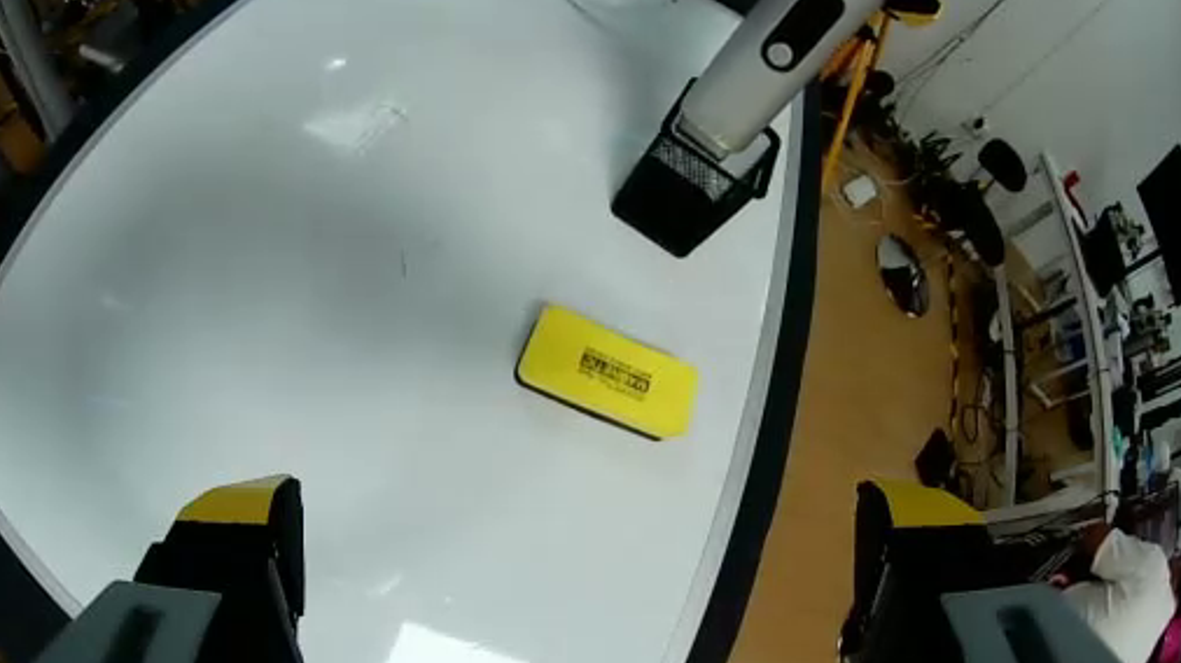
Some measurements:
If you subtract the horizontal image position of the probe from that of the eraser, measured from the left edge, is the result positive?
no
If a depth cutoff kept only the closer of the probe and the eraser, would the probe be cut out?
no
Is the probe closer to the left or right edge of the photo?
right
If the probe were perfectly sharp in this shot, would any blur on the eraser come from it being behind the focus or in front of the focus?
behind the focus
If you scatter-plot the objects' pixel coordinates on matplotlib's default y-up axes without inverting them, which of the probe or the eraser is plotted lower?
the probe
